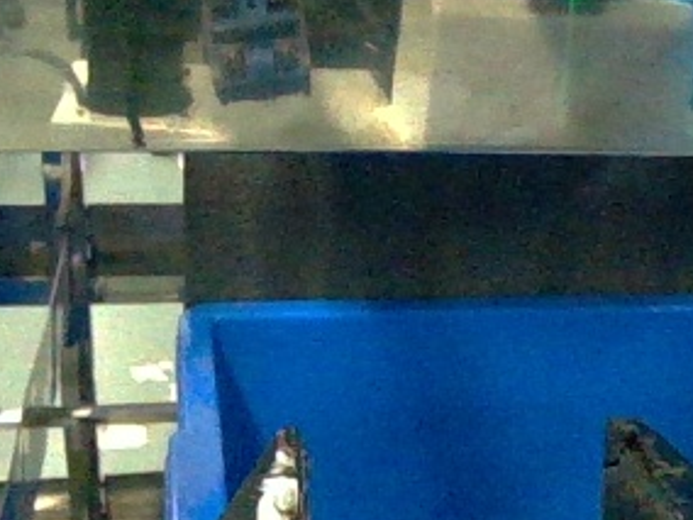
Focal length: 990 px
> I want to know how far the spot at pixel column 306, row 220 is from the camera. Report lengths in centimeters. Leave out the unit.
51.9
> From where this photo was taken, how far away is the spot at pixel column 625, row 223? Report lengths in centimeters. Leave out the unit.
55.2
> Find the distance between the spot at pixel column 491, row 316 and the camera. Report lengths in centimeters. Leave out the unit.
53.9
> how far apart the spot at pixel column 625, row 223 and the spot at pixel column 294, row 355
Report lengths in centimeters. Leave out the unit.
20.1
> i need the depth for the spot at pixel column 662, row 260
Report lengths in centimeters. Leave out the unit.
56.6
